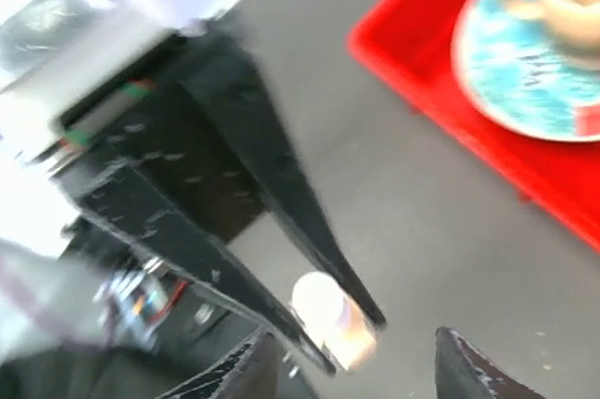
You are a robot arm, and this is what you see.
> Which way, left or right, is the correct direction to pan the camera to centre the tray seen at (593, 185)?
right
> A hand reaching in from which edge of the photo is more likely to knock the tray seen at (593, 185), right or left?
right
